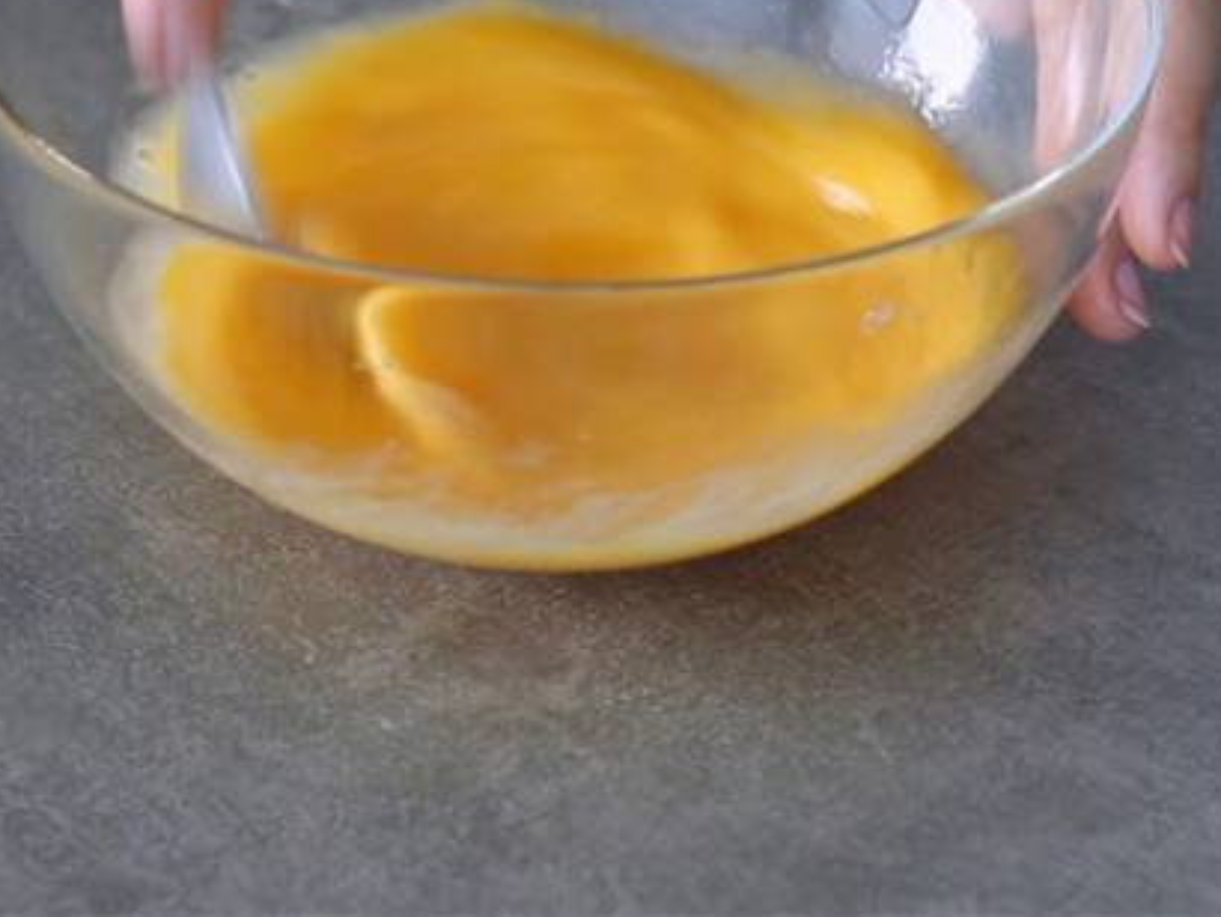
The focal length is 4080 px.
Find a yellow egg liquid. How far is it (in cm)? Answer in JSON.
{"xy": [591, 349], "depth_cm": 64.4}
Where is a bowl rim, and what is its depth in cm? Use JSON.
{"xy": [507, 284], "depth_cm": 63.5}
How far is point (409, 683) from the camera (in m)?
0.697
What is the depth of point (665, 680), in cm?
69.9
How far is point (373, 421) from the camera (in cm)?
66.6
